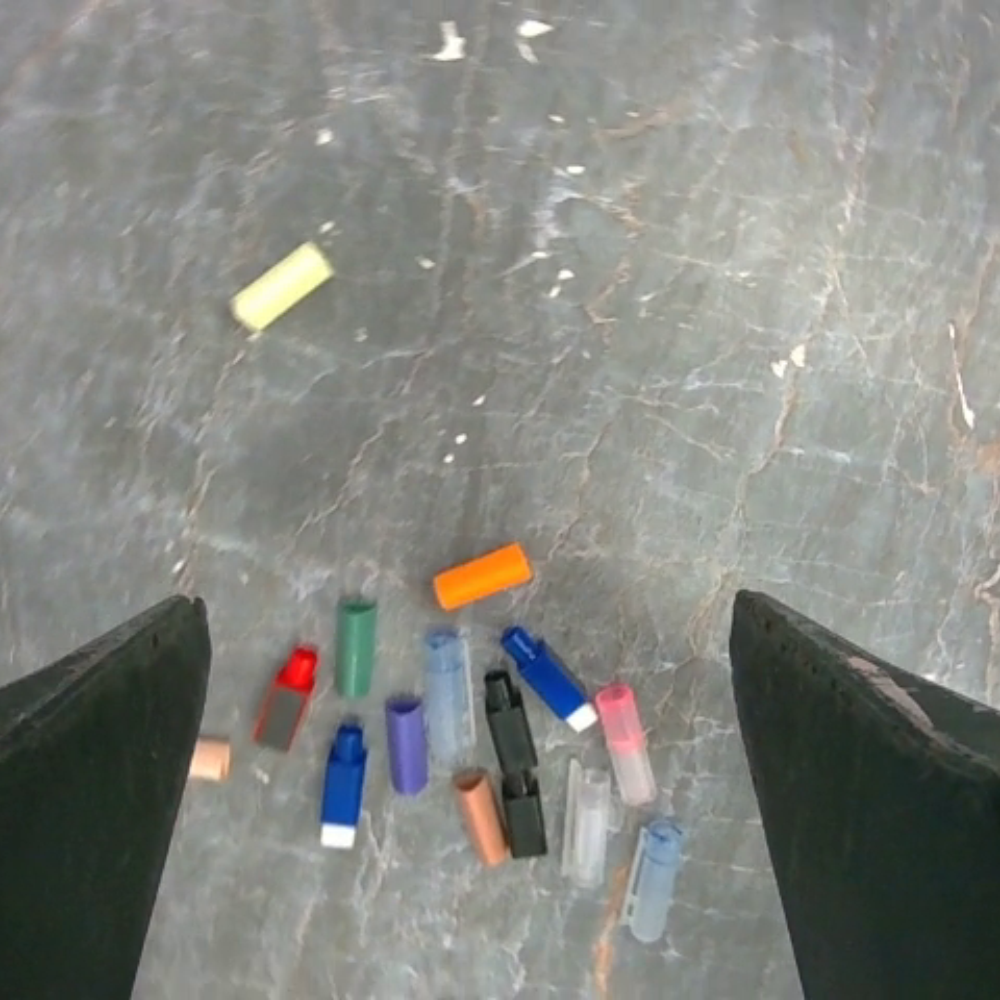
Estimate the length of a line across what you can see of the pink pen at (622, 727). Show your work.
Physical size ≈ 4.3 cm
Edge pixels: (611, 684), (642, 805)
Size in the image = sqrt((642 - 611)^2 + (805 - 684)^2) = 125 px
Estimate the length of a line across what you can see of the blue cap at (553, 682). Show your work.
Physical size ≈ 4.3 cm
Edge pixels: (504, 633), (595, 724)
Size in the image = sqrt((595 - 504)^2 + (724 - 633)^2) = 129 px
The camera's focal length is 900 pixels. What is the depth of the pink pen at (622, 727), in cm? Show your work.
Distance from the camera = focal length * physical size / size in the image = 900 * 4.3 / 125 = 31.0 cm
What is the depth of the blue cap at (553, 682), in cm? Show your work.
Distance from the camera = focal length * physical size / size in the image = 900 * 4.3 / 129 = 30.0 cm
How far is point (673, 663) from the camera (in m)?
0.306
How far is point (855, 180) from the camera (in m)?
0.276
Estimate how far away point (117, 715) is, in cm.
11.0
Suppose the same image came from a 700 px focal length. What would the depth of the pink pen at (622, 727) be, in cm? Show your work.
Distance from the camera = focal length * physical size / size in the image = 700 * 4.3 / 125 = 24.1 cm
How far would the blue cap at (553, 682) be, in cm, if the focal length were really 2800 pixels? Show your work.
Distance from the camera = focal length * physical size / size in the image = 2800 * 4.3 / 129 = 93.3 cm
